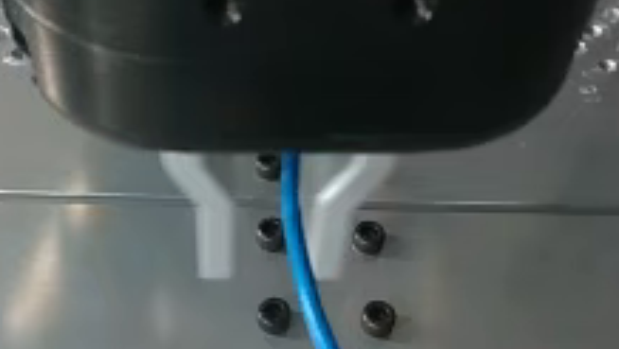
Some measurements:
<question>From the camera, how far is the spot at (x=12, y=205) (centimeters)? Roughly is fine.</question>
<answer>27 centimeters.</answer>
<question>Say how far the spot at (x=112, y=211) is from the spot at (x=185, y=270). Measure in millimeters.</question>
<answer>Approximately 33 millimeters.</answer>
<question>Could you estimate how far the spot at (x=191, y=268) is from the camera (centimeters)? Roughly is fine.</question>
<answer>The depth is 26 centimeters.</answer>
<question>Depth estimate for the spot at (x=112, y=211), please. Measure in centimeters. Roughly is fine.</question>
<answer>Close to 27 centimeters.</answer>
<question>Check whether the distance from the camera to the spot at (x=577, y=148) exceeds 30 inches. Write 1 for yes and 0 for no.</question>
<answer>0</answer>
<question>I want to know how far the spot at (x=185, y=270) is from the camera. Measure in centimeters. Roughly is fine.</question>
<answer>Maybe 26 centimeters.</answer>
